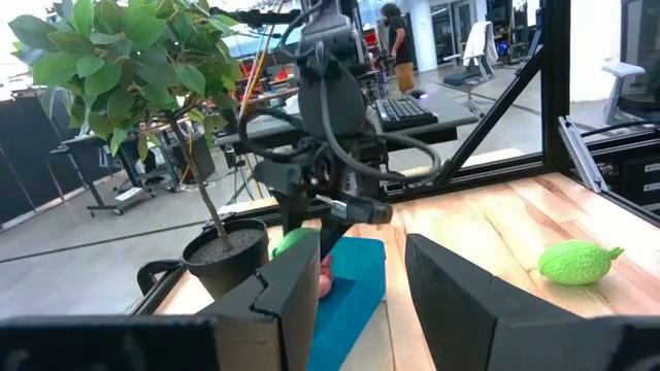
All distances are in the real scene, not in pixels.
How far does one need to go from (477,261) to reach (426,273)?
498mm

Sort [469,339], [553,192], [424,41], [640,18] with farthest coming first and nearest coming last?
[424,41] > [640,18] > [553,192] > [469,339]

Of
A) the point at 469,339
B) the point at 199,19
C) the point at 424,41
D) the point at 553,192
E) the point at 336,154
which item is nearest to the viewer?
the point at 469,339

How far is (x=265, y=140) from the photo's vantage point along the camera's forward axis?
43.64 inches

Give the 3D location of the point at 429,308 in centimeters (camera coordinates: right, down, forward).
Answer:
(2.5, 3.1, 8.6)

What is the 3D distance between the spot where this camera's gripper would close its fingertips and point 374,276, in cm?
36.9

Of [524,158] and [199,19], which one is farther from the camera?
[524,158]

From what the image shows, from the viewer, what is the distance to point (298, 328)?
0.07 m

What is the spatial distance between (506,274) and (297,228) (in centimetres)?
31.3

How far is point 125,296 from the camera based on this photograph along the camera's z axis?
219.5cm

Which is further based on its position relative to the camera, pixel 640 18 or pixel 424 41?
pixel 424 41

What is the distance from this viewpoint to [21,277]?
9.350 feet

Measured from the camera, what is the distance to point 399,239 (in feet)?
2.12

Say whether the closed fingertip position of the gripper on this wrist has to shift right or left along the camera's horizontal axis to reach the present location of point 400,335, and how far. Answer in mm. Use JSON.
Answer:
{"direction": "right", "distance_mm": 77}

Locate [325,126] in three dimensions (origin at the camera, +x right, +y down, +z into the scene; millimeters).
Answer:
(-7, -60, 319)

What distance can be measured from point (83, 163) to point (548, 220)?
4673 mm

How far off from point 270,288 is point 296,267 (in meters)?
0.01

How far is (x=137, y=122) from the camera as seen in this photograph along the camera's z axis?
0.39m

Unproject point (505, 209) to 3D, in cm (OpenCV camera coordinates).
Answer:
(34.2, 4.1, 65.6)

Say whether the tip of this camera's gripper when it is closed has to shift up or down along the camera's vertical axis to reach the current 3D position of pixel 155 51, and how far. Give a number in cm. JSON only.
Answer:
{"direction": "up", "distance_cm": 16.5}

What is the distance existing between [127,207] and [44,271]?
1.18 meters

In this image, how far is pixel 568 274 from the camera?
1.376ft

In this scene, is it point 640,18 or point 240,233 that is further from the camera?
point 640,18

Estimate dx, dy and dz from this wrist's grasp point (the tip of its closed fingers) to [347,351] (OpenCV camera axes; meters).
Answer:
(0.008, 0.184, 0.304)

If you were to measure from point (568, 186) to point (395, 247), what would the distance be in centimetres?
39.1

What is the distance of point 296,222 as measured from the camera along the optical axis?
1.359ft

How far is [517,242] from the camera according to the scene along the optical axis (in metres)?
0.55
